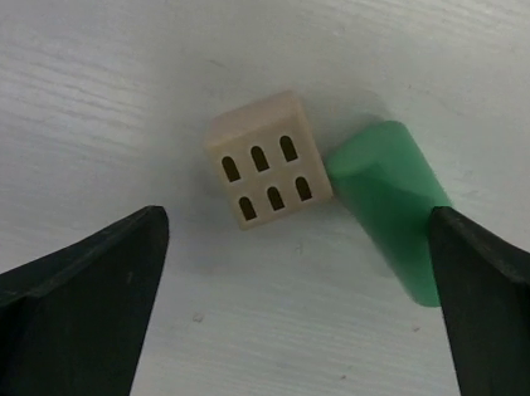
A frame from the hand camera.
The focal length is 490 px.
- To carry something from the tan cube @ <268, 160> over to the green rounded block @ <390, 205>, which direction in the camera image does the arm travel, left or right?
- right
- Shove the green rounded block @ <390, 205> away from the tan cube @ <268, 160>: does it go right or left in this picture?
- right
